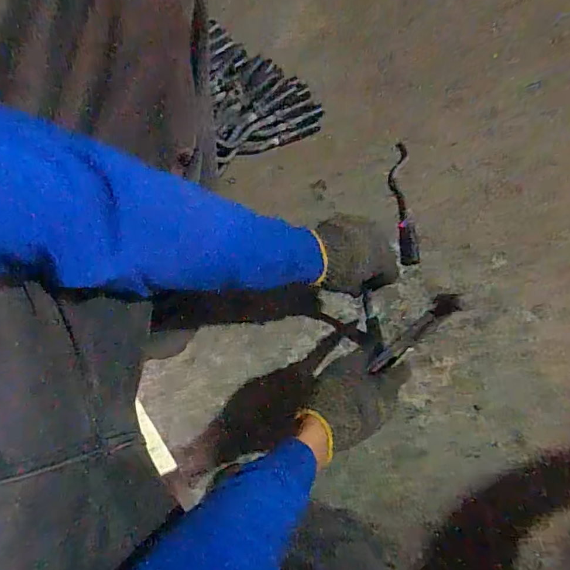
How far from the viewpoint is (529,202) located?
78.3cm

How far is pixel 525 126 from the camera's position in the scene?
0.805 meters

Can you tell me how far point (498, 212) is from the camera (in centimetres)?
78.1

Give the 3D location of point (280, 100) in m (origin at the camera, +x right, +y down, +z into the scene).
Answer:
(-0.009, -0.303, 0.767)

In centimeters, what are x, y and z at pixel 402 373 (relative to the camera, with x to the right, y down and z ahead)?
(18.1, 13.6, 69.8)

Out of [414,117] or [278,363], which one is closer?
[278,363]

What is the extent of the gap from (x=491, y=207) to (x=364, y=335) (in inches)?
12.44

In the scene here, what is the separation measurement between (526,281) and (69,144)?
70.6cm

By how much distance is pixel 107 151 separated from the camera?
0.295m

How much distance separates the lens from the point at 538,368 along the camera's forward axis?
71.7 centimetres

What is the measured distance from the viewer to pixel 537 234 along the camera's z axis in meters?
0.769

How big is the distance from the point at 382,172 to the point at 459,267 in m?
0.205

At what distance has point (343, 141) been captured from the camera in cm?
79.6

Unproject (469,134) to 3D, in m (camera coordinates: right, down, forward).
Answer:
(0.315, -0.257, 0.805)

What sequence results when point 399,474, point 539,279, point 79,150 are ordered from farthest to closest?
point 539,279, point 399,474, point 79,150

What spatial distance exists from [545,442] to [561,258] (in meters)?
0.297

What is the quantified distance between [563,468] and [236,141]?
2.370ft

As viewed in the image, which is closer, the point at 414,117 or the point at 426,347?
the point at 426,347

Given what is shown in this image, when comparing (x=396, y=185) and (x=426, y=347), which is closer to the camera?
(x=426, y=347)

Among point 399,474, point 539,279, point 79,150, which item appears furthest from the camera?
point 539,279

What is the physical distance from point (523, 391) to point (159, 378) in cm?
56.2

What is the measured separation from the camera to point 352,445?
2.175ft

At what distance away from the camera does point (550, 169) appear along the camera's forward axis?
30.96 inches
